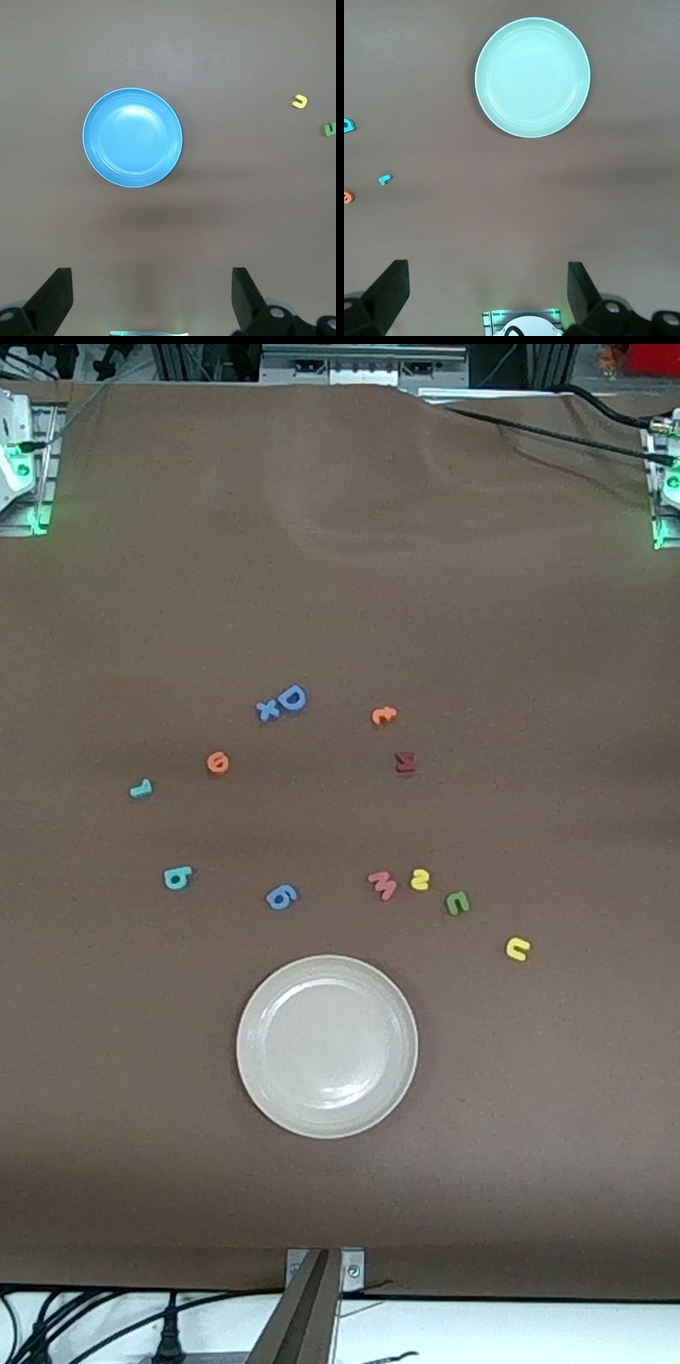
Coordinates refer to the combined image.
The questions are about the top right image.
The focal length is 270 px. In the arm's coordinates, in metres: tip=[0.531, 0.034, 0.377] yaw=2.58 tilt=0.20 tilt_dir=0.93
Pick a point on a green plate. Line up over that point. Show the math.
Green plate: at (533, 78)
Going straight down, the gripper lands at: (504, 138)
Offset right in the picture ≈ 0.054 m
Offset up in the picture ≈ 0.110 m
Picture right, in the arm's axes = (cos(yaw), sin(yaw)) = (cos(2.58), sin(2.58)) = (-0.846, 0.533)
Picture up, in the arm's axes = (-sin(yaw), cos(yaw)) = (-0.533, -0.846)
Move = offset right · picture right + offset up · picture up = 0.054 · (-0.846, 0.533) + 0.110 · (-0.533, -0.846) = (-0.104, -0.064) m
New position = tip + move = (0.531, 0.034) + (-0.104, -0.064) = (0.427, -0.030) m
Distance to move = √((-0.104)² + (-0.064)²) = 0.122 m
Already lined up (within 0.02 m)? 0.122 ≥ 0.02, so no
